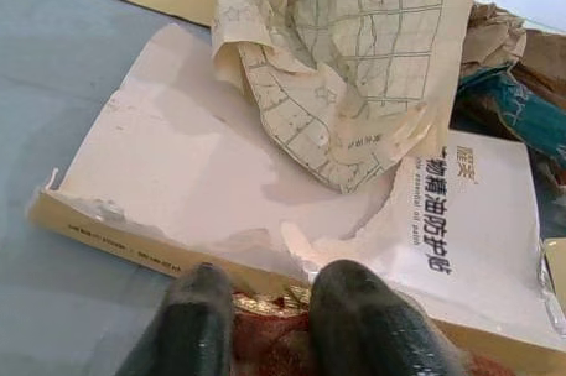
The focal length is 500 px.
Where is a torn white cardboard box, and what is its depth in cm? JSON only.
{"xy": [204, 191], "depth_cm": 13.5}
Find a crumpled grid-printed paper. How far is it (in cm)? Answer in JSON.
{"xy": [365, 66], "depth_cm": 15.3}
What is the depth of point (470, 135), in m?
0.172
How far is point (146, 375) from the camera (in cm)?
6.7
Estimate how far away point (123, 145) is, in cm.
13.5
